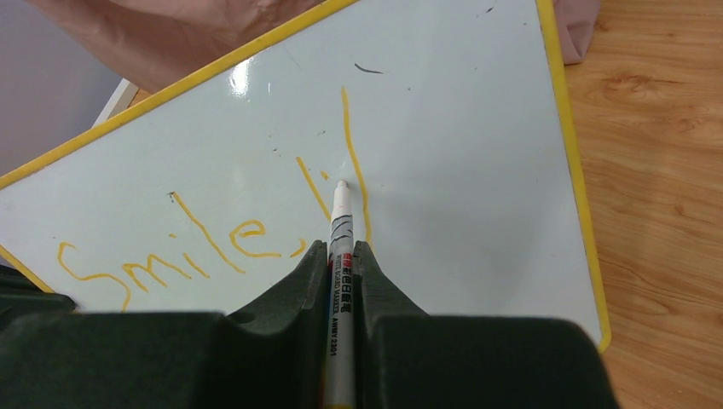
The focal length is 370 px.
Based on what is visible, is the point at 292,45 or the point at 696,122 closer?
the point at 292,45

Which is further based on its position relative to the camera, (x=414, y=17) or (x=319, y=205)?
(x=319, y=205)

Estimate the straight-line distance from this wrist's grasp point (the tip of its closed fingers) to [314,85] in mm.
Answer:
75

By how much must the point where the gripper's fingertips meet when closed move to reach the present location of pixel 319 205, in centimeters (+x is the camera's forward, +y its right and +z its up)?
(4.9, -1.5, 1.8)

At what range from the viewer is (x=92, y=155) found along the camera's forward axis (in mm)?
198

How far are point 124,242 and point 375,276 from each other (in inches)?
7.75

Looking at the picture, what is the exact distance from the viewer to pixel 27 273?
9.88 inches

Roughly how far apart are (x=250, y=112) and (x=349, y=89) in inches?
1.97

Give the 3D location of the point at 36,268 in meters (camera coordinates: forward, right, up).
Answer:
(0.249, -0.221, -0.046)

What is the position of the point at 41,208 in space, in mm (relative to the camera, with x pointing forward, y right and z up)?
(221, -193, -4)

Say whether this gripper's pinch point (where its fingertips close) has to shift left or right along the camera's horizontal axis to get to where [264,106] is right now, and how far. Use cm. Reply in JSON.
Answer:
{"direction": "left", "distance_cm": 3.8}

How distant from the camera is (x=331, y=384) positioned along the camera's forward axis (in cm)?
7.9

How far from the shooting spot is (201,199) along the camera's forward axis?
20.6cm

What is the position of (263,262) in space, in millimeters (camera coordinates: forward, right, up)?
(226, -59, -37)

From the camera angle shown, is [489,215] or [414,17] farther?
[489,215]

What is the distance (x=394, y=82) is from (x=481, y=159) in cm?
5.4

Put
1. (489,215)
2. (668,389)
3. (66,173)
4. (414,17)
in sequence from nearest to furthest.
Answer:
1. (414,17)
2. (489,215)
3. (66,173)
4. (668,389)

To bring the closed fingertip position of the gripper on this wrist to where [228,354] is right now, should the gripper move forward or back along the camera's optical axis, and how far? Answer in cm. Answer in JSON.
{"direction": "back", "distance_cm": 10.9}

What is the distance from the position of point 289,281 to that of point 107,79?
2.487 ft

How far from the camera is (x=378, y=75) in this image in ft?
0.523

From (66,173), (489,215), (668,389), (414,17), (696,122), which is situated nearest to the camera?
(414,17)

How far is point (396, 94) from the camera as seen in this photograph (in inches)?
6.38

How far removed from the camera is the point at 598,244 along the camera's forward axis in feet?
0.982

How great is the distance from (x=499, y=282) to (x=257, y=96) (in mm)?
161

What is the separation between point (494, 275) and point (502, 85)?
104 millimetres

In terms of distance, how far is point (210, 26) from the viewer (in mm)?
329

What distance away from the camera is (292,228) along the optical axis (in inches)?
8.22
